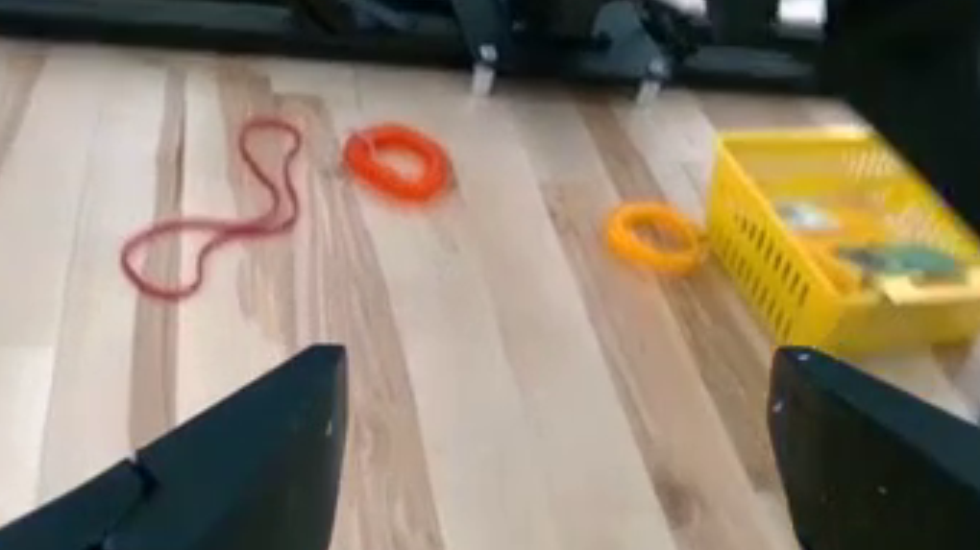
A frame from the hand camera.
<question>If the yellow basket seen at 788,171 gets towed away from the middle of the image, which side goes last, left or right?</question>
<answer>Left.</answer>
<question>Sorting the image centre and the yellow basket seen at 788,171 by x ascending, which comes first, the centre or the object?</question>
<answer>The centre.</answer>
<question>In the camera image, does the orange coil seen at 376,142 fail to be on the gripper's left?</question>
<answer>No.</answer>
<question>Which direction, right or left, do you sweep the orange coil to get it closer to the gripper, as the camera sees it?</question>
<answer>Right.</answer>
